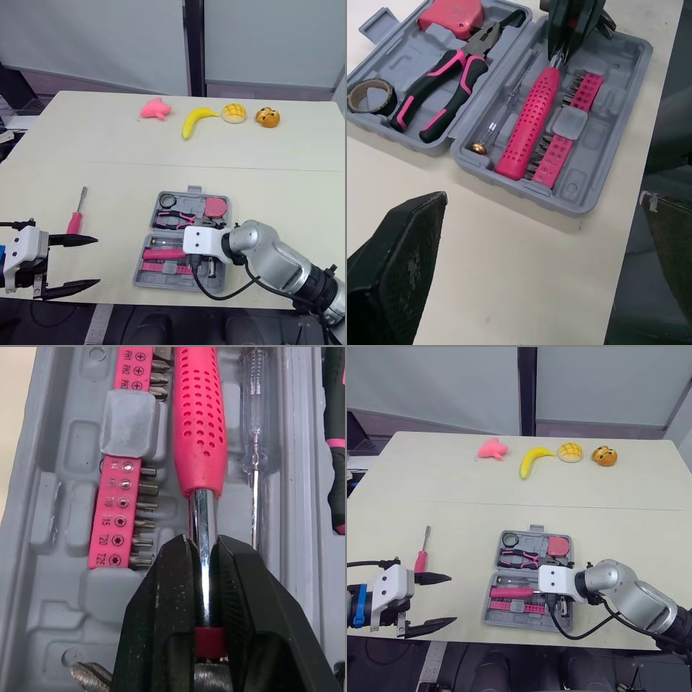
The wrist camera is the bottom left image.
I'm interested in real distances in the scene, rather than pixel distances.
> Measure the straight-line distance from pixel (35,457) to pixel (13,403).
~4.5 cm.
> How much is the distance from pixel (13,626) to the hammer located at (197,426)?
~10.0 cm.
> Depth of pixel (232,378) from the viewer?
~13.7 cm.
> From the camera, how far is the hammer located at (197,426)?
~10.5 cm.
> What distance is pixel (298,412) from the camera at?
~12.5 cm.
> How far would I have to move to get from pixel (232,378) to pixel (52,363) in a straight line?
~8.4 cm.
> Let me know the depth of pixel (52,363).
~12.5 cm.
